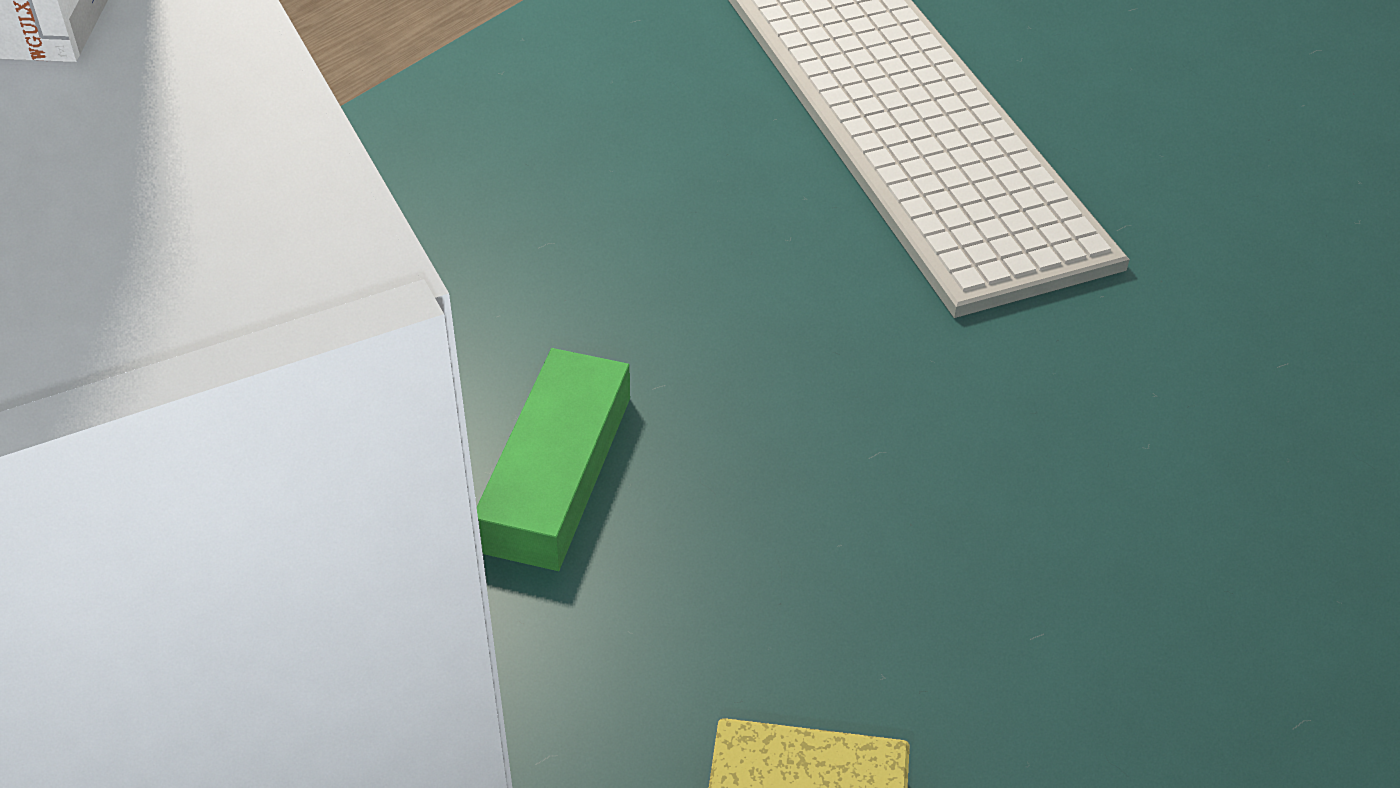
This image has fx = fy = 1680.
| required jaw opening for the block located at x=553, y=459 | 5.6 cm |
| the keyboard z-depth | 118.6 cm |
| range the keyboard located at x=933, y=151 to the block located at x=553, y=459 | 39.5 cm |
| distance from camera to the block located at x=553, y=459 | 96.3 cm |
